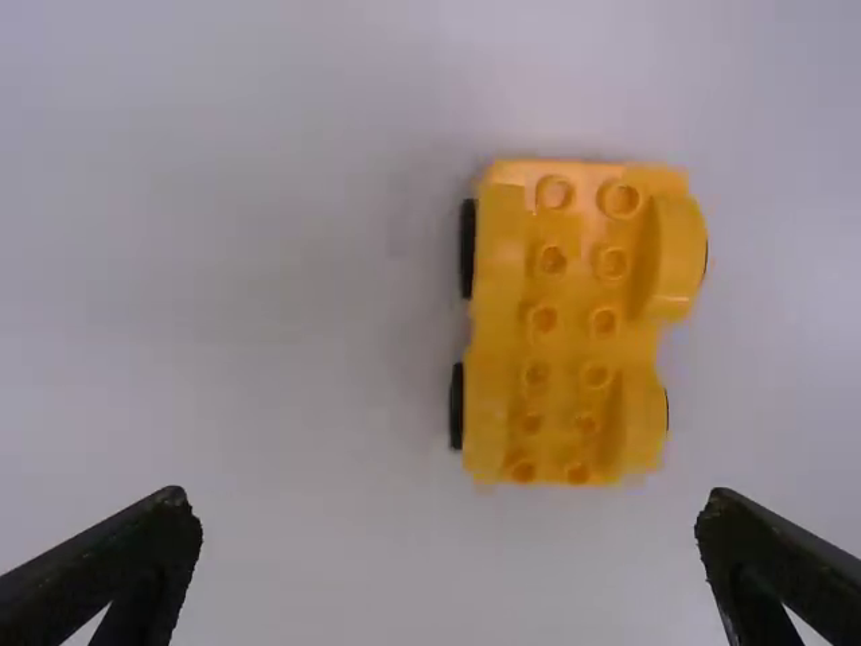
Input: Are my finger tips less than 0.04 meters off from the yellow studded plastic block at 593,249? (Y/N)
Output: N
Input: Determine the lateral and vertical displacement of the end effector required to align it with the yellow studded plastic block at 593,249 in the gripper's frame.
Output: right 0.037 meters and up 0.033 meters
